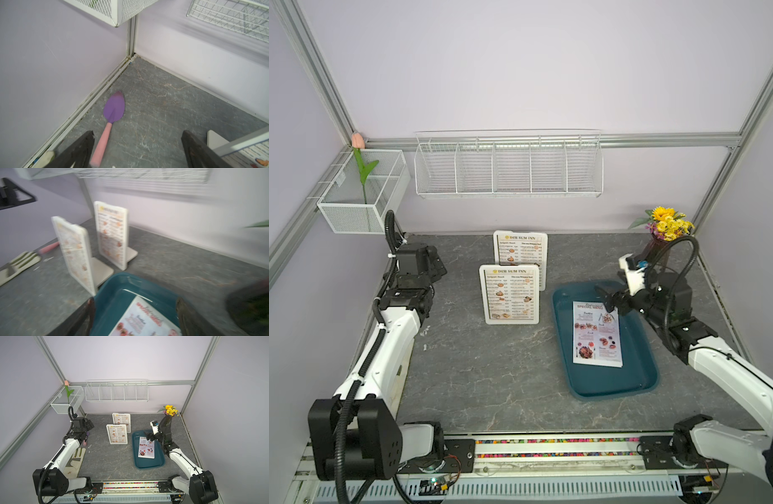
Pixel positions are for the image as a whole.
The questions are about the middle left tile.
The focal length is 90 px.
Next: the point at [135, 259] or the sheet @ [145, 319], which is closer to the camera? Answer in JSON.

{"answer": "sheet @ [145, 319]"}

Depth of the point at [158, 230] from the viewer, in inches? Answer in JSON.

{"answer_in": 20.5}

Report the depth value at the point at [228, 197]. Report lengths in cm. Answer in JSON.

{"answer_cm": 31.3}

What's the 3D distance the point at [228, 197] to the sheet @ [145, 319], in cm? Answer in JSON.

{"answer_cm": 44.9}

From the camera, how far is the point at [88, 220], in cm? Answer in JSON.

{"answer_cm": 71.9}

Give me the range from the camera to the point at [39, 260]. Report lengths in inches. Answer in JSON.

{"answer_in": 18.2}

